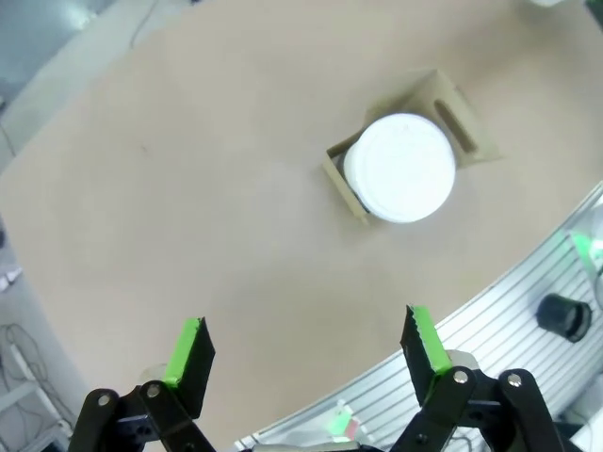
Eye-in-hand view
Camera-to-point at (373, 419) range?
The point at (373, 419) sits about 0.59 meters away.

Find a carrier and give the pixel.
(454, 103)

